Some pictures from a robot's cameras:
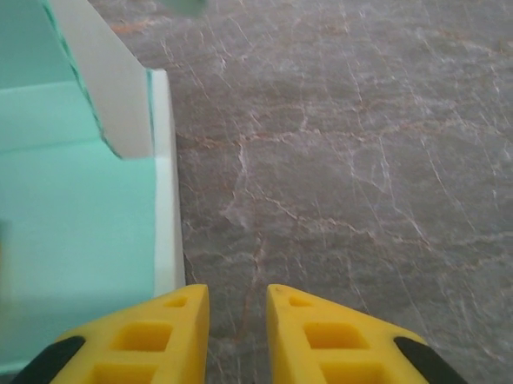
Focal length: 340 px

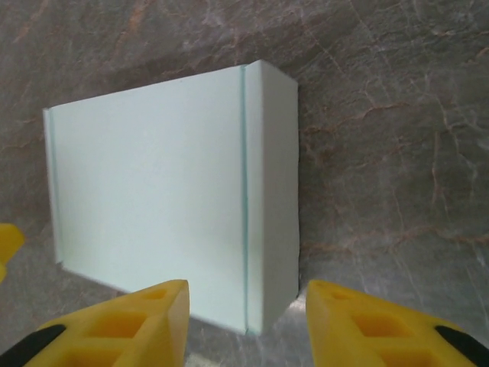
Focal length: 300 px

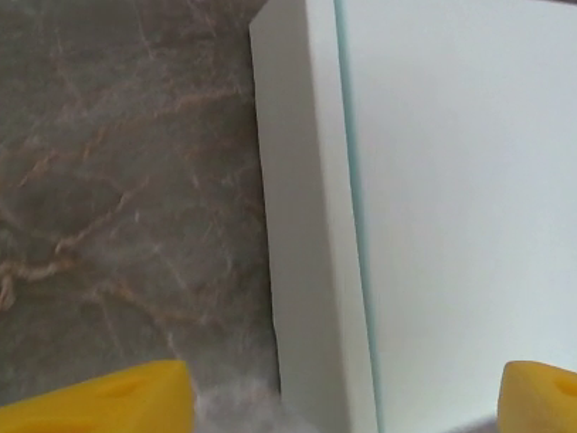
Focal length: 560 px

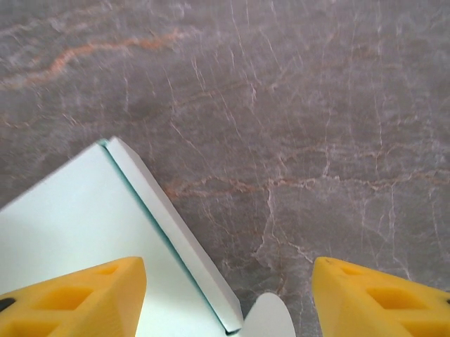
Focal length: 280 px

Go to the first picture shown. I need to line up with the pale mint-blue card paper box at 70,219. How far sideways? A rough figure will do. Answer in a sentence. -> The left-right offset of the pale mint-blue card paper box at 70,219 with respect to the end effector is 8 centimetres left.
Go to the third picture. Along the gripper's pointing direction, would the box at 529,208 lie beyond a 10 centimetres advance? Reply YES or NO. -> NO.
